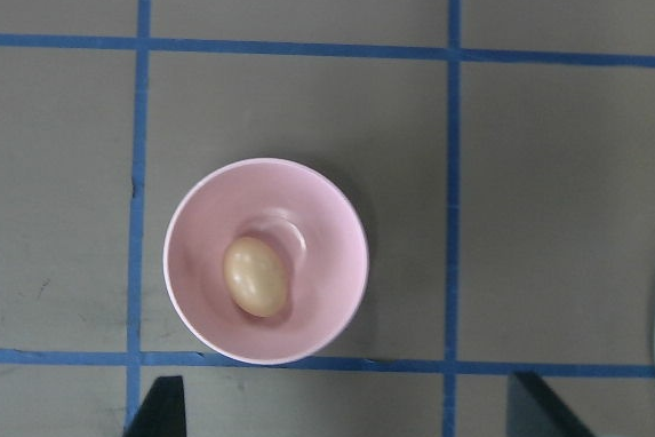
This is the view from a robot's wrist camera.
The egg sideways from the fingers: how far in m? left by 0.044
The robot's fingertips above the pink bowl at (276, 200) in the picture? no
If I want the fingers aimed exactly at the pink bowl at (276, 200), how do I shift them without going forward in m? left by 0.031 and up by 0.029
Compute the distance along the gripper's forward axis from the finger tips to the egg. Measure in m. 0.211
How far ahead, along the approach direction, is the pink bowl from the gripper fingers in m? 0.240
